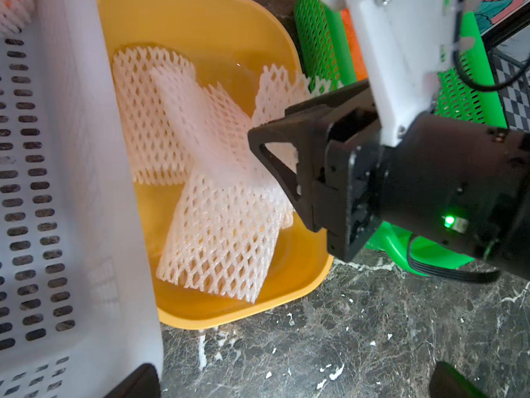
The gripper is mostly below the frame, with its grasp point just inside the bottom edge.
Please state the horizontal and vertical adjustment that aligns the gripper's axis with the yellow tray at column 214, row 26. 70 millimeters to the left, then 119 millimeters up
Give the depth of the yellow tray relative to the camera. around 255 millimeters
